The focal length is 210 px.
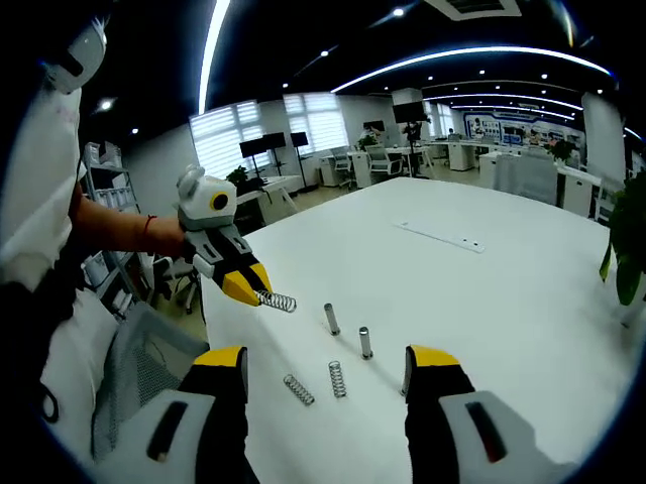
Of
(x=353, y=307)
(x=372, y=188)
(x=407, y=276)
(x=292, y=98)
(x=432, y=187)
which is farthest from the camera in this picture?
(x=292, y=98)

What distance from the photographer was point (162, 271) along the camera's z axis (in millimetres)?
1491

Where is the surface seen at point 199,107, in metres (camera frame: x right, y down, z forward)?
(-2.442, -2.723, 2.831)

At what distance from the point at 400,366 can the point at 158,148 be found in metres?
5.036

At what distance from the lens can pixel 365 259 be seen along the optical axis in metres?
0.498

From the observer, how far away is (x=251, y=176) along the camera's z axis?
4.289 metres

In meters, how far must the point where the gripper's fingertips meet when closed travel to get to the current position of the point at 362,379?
0.164

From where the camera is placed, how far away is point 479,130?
511.5cm

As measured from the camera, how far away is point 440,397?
0.055 metres

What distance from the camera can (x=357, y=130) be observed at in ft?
17.311

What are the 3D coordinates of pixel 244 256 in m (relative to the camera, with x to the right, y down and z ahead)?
(-0.108, 0.009, 0.263)

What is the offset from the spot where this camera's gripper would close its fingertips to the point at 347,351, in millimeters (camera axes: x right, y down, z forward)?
(26, 89, 162)

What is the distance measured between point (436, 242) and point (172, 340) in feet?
2.039

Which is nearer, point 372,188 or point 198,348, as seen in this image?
point 198,348

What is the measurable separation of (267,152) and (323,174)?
1.432 meters

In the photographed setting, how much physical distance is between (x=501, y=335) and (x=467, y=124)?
8661 millimetres

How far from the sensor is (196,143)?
342.0 centimetres

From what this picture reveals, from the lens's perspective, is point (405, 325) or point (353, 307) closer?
point (405, 325)

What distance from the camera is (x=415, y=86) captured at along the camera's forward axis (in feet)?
14.378

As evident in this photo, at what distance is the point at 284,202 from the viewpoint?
9.604ft

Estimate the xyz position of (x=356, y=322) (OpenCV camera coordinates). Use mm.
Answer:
(49, 120, 335)

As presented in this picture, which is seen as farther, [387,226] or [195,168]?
[387,226]

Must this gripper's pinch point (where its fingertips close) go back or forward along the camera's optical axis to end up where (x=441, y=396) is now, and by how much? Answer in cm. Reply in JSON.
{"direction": "back", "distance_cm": 6.8}

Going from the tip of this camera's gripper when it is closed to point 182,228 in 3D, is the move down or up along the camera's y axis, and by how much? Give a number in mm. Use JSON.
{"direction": "up", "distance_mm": 91}

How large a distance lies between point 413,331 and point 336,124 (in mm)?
5752

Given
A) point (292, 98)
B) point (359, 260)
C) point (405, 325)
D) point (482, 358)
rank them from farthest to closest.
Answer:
1. point (292, 98)
2. point (359, 260)
3. point (405, 325)
4. point (482, 358)

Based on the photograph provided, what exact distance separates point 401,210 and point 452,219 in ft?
0.670
